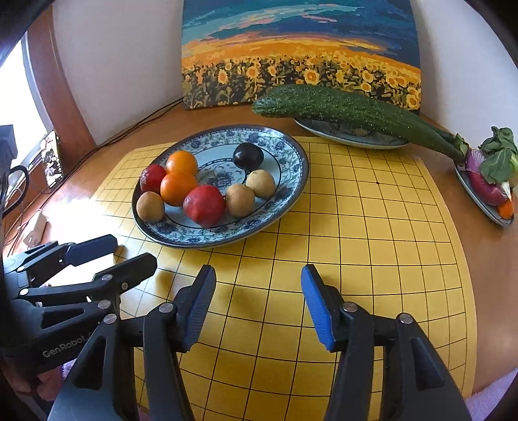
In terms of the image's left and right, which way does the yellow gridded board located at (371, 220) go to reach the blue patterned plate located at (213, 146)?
left
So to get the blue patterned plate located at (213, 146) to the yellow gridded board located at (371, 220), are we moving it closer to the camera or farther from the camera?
closer
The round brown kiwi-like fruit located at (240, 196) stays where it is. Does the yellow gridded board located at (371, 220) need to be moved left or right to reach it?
left
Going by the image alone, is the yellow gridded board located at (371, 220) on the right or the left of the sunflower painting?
right
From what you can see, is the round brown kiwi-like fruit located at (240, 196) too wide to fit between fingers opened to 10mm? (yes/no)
yes
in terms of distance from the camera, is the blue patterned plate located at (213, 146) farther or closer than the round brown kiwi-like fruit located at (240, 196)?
farther
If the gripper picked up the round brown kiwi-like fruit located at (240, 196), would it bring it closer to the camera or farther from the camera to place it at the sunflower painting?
farther
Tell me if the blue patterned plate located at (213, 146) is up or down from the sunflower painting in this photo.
down
